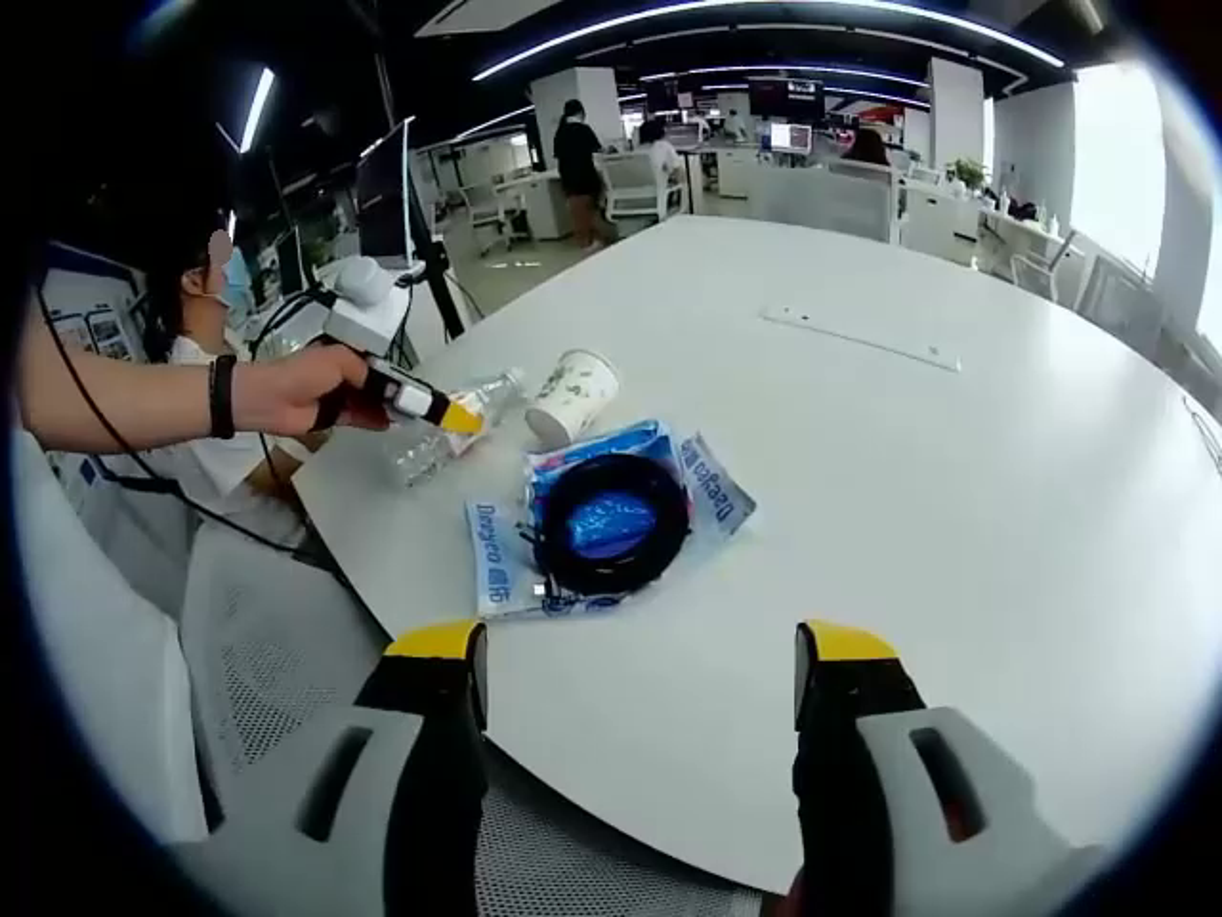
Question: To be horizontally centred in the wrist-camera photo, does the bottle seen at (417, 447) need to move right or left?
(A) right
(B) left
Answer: A

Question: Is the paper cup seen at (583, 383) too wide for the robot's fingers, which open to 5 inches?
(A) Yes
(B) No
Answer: B

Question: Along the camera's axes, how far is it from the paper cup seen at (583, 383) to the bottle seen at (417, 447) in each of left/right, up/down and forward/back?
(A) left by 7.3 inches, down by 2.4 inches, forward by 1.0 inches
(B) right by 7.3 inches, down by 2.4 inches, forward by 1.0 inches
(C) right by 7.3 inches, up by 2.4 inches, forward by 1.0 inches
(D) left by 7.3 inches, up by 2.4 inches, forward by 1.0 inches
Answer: A

